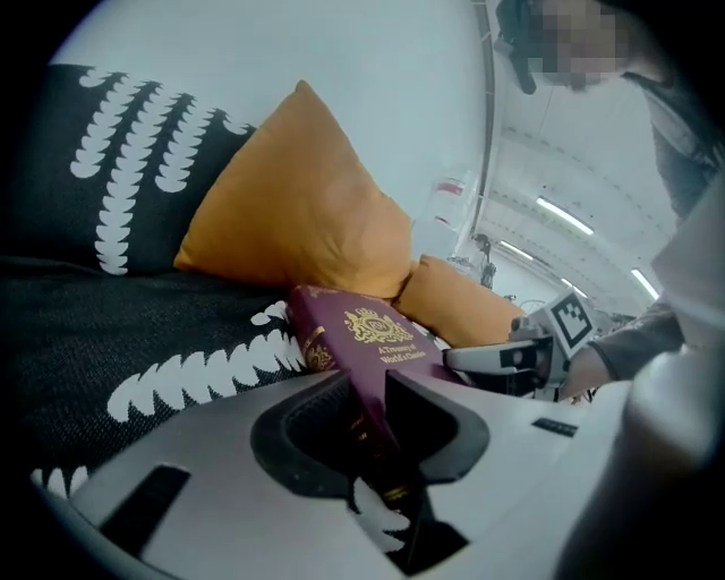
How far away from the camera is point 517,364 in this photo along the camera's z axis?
0.470ft

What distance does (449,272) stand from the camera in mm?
415

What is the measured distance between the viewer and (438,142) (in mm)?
825

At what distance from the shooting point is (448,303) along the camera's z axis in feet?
1.264

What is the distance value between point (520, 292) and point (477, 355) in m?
6.129

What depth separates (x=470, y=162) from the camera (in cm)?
150.9

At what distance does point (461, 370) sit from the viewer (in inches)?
6.62

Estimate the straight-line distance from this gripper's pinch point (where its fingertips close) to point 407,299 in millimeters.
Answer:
346

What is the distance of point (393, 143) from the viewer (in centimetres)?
57.2

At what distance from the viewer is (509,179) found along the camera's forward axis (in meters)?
2.200

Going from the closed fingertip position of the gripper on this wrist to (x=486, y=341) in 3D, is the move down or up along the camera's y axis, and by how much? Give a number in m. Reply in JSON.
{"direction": "down", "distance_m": 0.072}

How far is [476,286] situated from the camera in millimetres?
400

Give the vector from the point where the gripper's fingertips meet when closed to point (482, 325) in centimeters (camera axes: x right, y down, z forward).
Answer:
(27.5, 3.4, 25.1)

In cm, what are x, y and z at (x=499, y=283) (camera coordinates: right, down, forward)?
(418.0, -17.8, 451.1)

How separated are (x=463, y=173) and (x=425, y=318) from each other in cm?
107.9

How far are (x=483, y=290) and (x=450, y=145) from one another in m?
1.238

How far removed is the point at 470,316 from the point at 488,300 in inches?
3.01

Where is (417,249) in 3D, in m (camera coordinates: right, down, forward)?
(0.349, -0.261, 1.078)

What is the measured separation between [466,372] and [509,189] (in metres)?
4.043

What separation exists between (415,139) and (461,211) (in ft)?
1.742

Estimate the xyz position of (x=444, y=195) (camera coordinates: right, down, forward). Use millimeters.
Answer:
(508, -597, 945)
